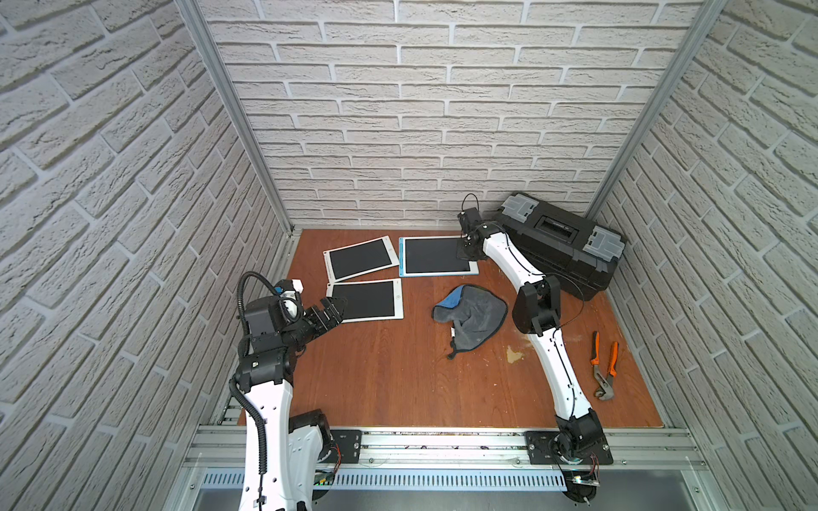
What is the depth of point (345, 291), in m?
1.048
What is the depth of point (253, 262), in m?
1.026
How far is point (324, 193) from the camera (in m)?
1.156
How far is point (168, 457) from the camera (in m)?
0.684
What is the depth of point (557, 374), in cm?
68.1
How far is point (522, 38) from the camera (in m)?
0.767
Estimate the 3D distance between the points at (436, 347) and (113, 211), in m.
0.780
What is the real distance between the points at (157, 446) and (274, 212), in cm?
76.3
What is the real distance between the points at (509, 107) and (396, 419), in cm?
92.7
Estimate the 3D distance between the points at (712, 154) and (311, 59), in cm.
100.3
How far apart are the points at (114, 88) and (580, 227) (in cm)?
116.2
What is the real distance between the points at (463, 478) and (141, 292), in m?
0.795
